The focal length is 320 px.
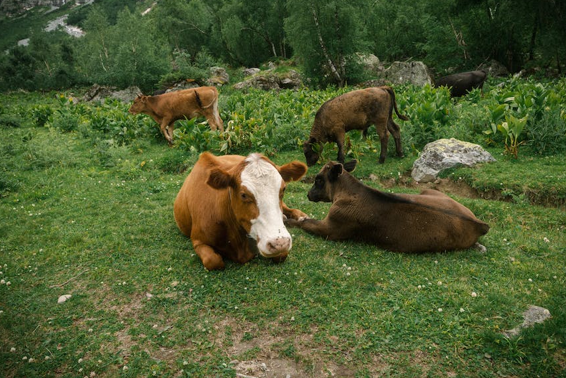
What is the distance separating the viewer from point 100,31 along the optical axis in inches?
2014

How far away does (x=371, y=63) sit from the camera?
30.4 m

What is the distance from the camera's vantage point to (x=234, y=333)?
12.3 feet

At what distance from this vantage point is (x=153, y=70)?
35.7 meters

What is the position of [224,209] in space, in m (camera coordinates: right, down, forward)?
(-0.84, 0.29, 4.71)

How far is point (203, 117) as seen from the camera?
15046 millimetres

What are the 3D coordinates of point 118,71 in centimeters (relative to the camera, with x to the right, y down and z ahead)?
(-1735, -1233, 3483)

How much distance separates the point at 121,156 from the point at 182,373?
10.1 meters

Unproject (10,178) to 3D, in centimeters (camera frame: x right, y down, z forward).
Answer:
(-794, -32, 973)

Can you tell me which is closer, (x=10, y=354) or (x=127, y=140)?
(x=10, y=354)

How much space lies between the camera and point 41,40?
55321 millimetres

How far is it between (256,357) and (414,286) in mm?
2255

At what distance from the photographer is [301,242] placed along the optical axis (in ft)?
18.5

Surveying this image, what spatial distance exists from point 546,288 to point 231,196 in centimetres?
426

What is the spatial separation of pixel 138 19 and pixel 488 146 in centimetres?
5484

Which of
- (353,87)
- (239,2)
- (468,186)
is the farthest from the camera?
(239,2)

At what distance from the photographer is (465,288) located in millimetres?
4137

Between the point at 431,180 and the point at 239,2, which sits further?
the point at 239,2

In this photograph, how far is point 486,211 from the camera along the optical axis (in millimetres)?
6366

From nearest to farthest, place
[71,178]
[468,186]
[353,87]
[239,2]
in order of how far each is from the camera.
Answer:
1. [468,186]
2. [71,178]
3. [353,87]
4. [239,2]

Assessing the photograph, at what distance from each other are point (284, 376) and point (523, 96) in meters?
11.2

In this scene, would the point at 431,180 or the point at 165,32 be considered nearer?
the point at 431,180

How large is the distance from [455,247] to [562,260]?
4.78ft
